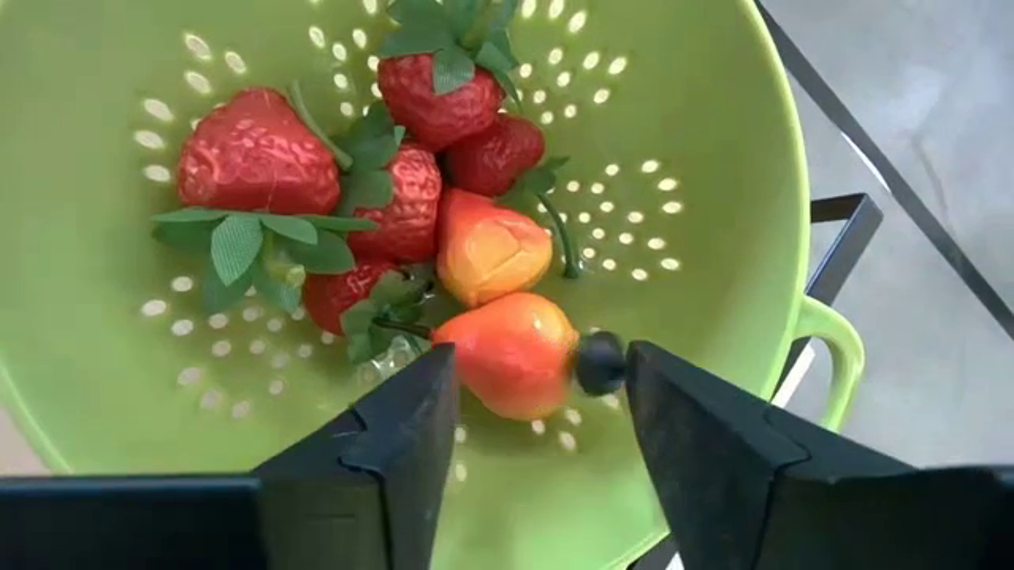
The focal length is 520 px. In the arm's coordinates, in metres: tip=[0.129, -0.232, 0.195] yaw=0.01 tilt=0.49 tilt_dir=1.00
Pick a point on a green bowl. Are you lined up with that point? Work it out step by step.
Green bowl: at (715, 238)
Spot straight below the gripper: (533, 364)
Offset right in the picture ≈ 0.047 m
Offset up in the picture ≈ 0.032 m
Picture right, in the arm's axes = (cos(yaw), sin(yaw)) = (cos(0.01), sin(0.01)) = (1.000, 0.010)
Picture up, in the arm's axes = (-sin(yaw), cos(yaw)) = (-0.010, 1.000)
Move = offset right · picture right + offset up · picture up = 0.047 · (1.000, 0.010) + 0.032 · (-0.010, 1.000) = (0.047, 0.032) m
Target = tip + move = (0.129, -0.232) + (0.047, 0.032) = (0.176, -0.200) m
Length of the move = √(0.047² + 0.032²) = 0.057 m
Lined up (within 0.02 m)? 0.057 ≥ 0.02, so no
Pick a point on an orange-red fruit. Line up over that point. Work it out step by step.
Orange-red fruit: at (507, 352)
Spot straight below the gripper: (533, 364)
Offset right in the picture ≈ -0.006 m
Offset up in the picture ≈ 0.003 m
Picture right, in the arm's axes = (cos(yaw), sin(yaw)) = (cos(0.01), sin(0.01)) = (1.000, 0.010)
Picture up, in the arm's axes = (-sin(yaw), cos(yaw)) = (-0.010, 1.000)
Move = offset right · picture right + offset up · picture up = -0.006 · (1.000, 0.010) + 0.003 · (-0.010, 1.000) = (-0.006, 0.003) m
Target = tip + move = (0.129, -0.232) + (-0.006, 0.003) = (0.123, -0.229) m
Length of the move = √((-0.006)² + 0.003²) = 0.007 m
Lined up already (within 0.02 m)? 0.007 < 0.02, so yes
